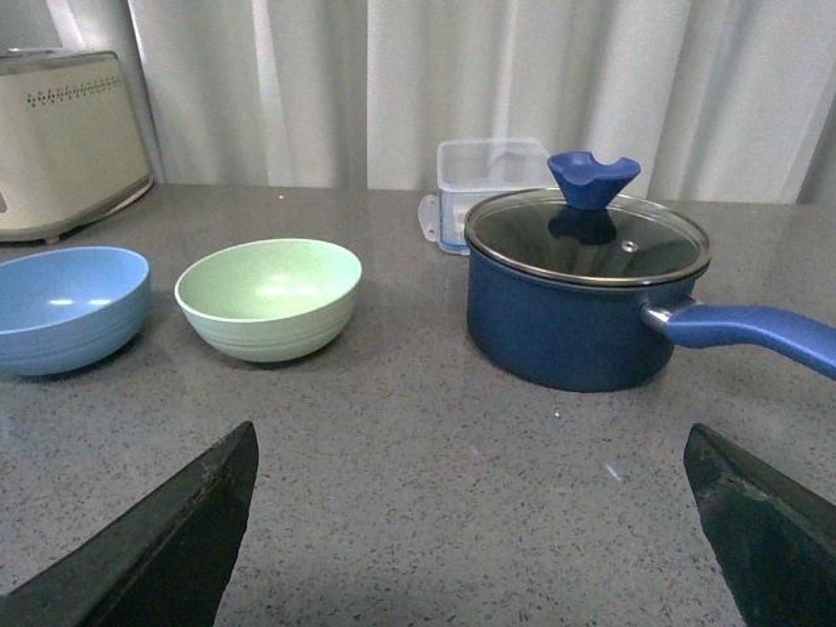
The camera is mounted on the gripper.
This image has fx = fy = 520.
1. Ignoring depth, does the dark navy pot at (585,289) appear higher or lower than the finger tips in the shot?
higher
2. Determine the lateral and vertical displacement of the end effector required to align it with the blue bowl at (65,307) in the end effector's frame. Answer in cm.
29.7cm left, 13.3cm down
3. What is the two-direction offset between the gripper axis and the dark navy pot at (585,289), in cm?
8.7cm right, 6.4cm down
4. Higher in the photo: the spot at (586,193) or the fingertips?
the spot at (586,193)
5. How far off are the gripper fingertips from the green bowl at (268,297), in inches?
roughly 13.9in
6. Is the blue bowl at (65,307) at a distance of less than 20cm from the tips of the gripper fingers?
no
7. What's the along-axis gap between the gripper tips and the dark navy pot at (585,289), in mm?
roughly 191mm
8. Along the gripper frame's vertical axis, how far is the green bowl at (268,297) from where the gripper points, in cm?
12.8cm down
